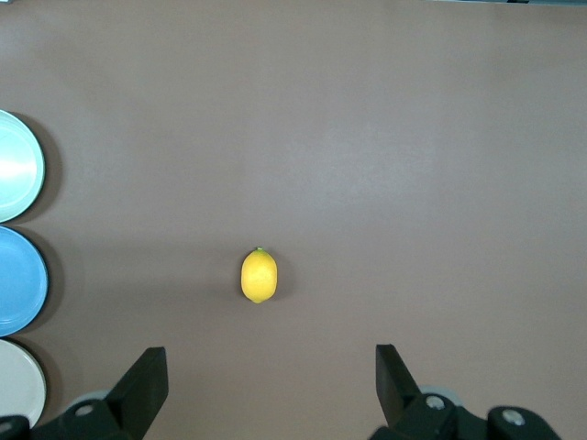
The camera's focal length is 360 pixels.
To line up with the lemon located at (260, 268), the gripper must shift left.
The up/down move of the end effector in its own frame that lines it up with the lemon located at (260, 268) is 6.5 cm down.
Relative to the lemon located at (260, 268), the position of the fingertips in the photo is lower.
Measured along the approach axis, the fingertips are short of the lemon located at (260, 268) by 41.4 cm.
